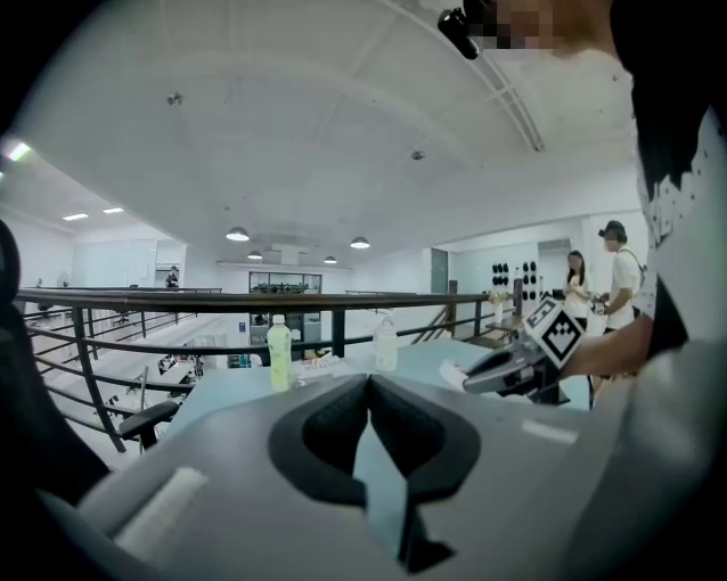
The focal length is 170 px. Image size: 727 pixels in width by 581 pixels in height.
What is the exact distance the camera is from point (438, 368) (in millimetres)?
612

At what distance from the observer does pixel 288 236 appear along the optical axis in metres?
6.442

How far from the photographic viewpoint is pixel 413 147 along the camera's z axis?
2.558 metres

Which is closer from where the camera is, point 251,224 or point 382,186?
point 382,186

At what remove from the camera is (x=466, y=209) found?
3.140 meters

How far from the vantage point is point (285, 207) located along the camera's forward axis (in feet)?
14.656

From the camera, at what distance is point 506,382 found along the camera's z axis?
18.5 centimetres

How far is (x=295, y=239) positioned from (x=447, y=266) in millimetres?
5877

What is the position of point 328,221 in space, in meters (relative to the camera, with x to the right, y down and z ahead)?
(-1.169, -2.309, 5.494)

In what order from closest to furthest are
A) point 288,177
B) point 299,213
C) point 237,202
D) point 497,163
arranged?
1. point 497,163
2. point 288,177
3. point 237,202
4. point 299,213

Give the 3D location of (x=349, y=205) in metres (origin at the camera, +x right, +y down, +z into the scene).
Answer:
(-0.415, -2.429, 4.628)

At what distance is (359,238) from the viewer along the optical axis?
15.047 ft

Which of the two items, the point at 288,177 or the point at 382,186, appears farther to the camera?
the point at 382,186

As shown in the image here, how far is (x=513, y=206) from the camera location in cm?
232.6

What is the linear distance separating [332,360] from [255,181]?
14.434 feet

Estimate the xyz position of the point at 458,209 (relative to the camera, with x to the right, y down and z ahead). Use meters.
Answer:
(2.085, -1.801, 3.291)

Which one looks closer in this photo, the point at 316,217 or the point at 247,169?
the point at 247,169

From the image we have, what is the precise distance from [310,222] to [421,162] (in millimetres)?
3953

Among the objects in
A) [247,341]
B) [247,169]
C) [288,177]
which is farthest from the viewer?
[247,341]

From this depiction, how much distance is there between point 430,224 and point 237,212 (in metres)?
5.330

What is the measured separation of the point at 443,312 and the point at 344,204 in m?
3.883

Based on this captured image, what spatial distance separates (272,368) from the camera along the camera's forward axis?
0.429 m

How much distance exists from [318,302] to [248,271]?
7.180 m
